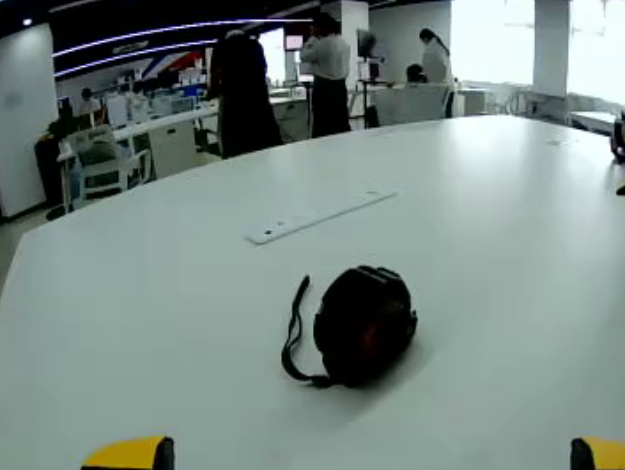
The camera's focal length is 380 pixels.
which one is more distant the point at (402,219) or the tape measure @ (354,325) The point at (402,219), it's more distant.
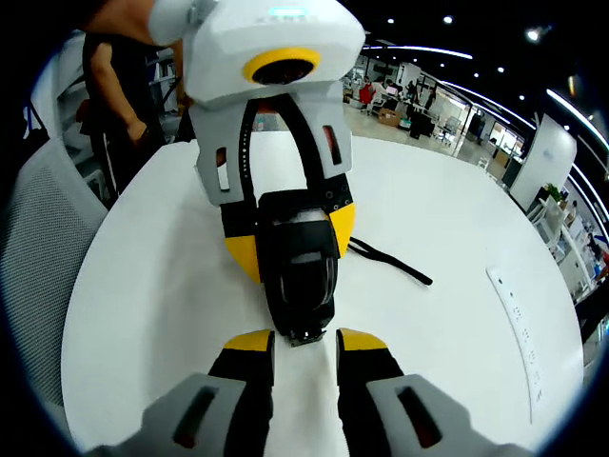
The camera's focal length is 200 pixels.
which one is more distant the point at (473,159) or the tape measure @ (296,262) The point at (473,159), it's more distant.
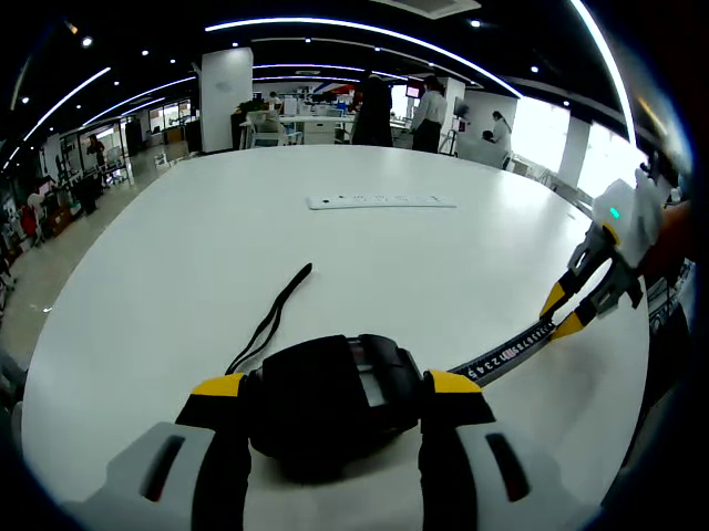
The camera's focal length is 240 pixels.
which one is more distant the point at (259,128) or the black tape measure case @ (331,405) The point at (259,128), it's more distant.
